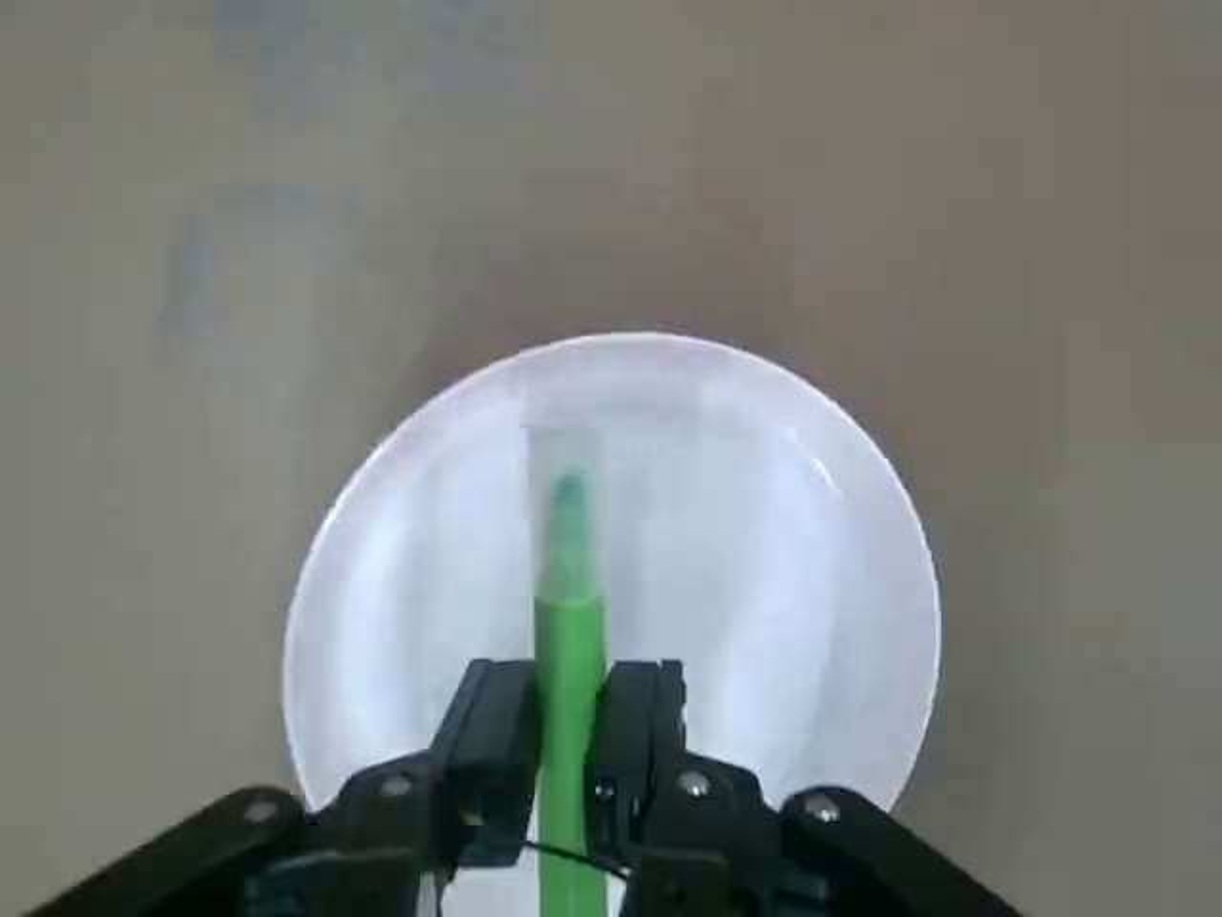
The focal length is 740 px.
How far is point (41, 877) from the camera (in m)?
0.199
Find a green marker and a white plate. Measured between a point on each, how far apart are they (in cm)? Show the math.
Green marker: at (569, 650), depth ≈ 14.2 cm
White plate: at (766, 554), depth ≈ 21.5 cm
Gap across the image ≈ 5.3 cm
Depth gap = 21.5 - 14.2 = 7.3 cm
Distance = √(gap across the image² + depth gap²) = √(5.3² + 7.3²) = 9.0 cm
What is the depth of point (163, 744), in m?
0.201
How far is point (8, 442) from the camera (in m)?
0.188
